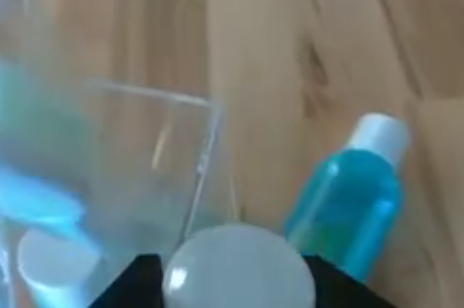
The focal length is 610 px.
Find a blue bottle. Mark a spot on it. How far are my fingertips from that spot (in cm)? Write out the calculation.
Where the fingertips would meet: at (225, 296), depth: about 11.0 cm
Blue bottle: at (350, 200), depth: about 23.9 cm
Forward = object depth - fingertip depth = 23.9 - 11.0 = 12.9 cm
Right of the fingertips: about 6.1 cm
Down from the fingertips: about -1.5 cm
Total distance = sqrt(forward^2 + right^2 + down^2) = sqrt(12.9^2 + 6.1^2 + (-1.5)^2) = 14.3 cm
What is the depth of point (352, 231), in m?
0.23
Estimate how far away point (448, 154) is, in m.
0.26
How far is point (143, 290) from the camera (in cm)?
9.0
